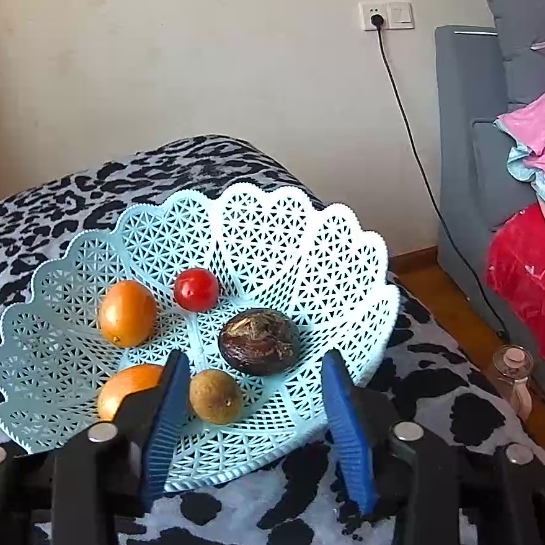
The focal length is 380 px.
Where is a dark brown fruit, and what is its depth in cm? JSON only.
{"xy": [257, 341], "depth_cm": 18.9}
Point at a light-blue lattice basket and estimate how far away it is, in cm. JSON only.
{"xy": [292, 257], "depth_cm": 24.6}
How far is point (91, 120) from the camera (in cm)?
95.4
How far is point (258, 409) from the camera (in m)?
0.181
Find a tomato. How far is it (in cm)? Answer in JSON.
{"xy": [195, 288], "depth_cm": 23.8}
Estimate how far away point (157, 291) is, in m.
0.264
